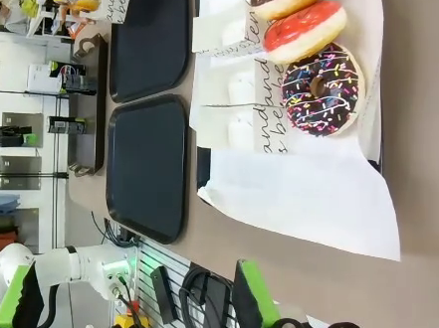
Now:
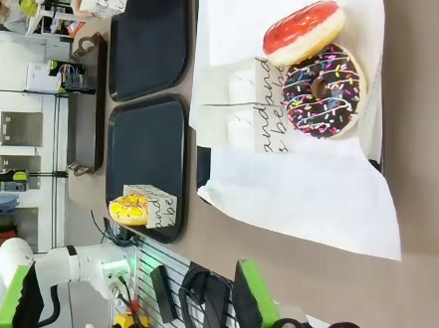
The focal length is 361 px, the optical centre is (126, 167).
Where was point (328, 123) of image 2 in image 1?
[326, 122]
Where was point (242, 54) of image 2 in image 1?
[242, 55]
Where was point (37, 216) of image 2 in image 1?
[37, 216]
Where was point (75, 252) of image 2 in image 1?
[75, 252]
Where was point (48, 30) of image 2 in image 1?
[49, 31]
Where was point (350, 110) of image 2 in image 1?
[349, 109]
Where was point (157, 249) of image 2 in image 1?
[157, 250]
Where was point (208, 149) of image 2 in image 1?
[208, 150]
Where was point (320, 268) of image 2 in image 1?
[319, 269]
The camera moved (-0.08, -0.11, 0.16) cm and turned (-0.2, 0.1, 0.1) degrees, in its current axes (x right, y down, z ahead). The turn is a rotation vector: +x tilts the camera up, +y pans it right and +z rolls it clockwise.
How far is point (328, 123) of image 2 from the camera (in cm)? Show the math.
In image 1: (326, 122)
Lens distortion: too large to triangulate
Estimated depth ≈ 29.1 cm
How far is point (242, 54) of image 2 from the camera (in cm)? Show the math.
In image 1: (242, 55)
Lens distortion: too large to triangulate
Estimated depth ≈ 42.8 cm
